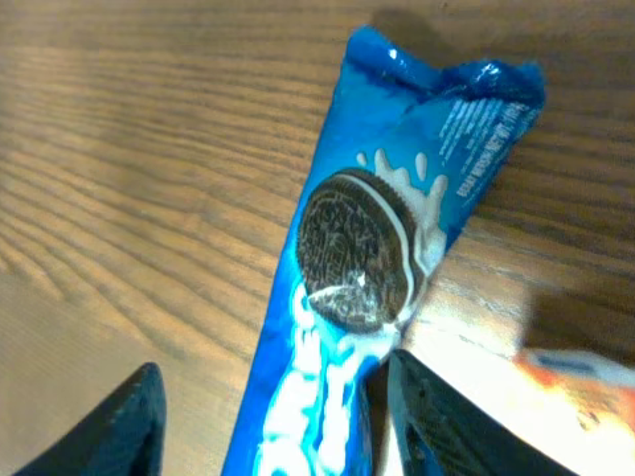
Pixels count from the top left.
Operator: So if I just push forward from here, do I pass within 0.048 m of the blue packet?
[A] No
[B] Yes
Robot: A
Operator: Moving forward 0.03 m along where it's aimed, does the hand stay short of the blue packet?
[A] No
[B] Yes
Robot: B
